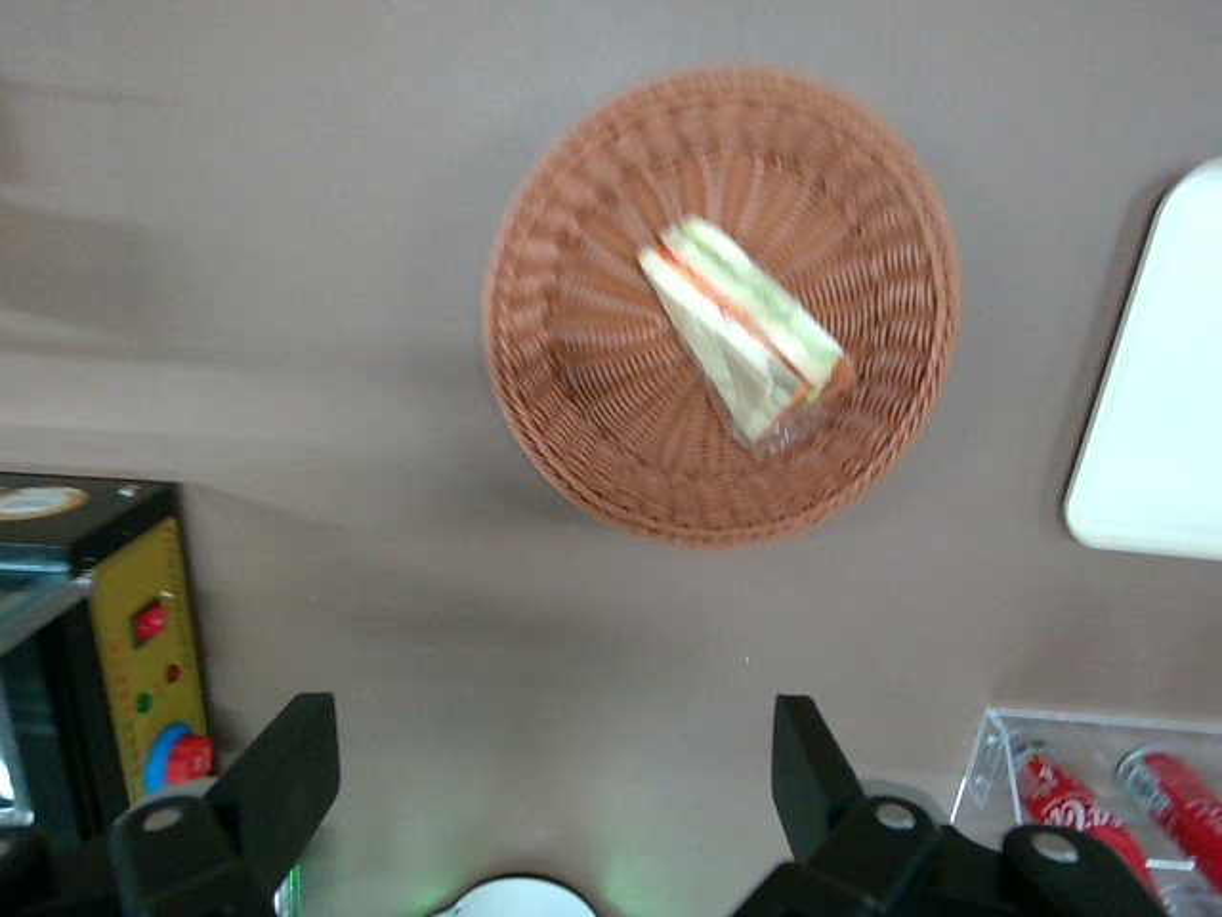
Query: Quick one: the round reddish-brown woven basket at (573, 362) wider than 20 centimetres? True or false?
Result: true
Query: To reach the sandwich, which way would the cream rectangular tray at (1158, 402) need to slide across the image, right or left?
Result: left
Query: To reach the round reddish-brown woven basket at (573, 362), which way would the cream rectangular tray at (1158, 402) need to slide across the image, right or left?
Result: left
